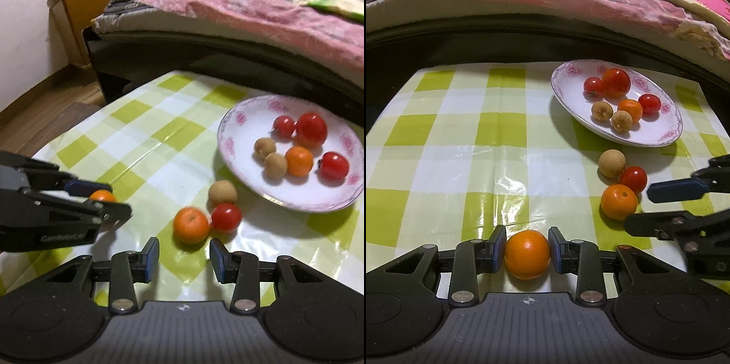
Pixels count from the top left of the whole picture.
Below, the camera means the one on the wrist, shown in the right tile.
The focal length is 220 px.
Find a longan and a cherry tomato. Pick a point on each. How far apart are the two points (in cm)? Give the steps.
Longan: pixel (611, 163), depth: about 19.9 cm
Cherry tomato: pixel (633, 179), depth: about 18.8 cm
Difference across the image: about 2.4 cm
Depth difference = 19.9 - 18.8 = 1.1 cm
Straight-line distance = sqrt(difference across the image^2 + depth difference^2) = sqrt(2.4^2 + 1.1^2) = 2.6 cm
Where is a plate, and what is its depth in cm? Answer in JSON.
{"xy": [672, 129], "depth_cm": 22.7}
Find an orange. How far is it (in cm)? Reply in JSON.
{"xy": [527, 254], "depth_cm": 12.8}
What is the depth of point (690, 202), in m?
0.20
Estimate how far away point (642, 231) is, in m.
0.14
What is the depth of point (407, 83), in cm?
28.8
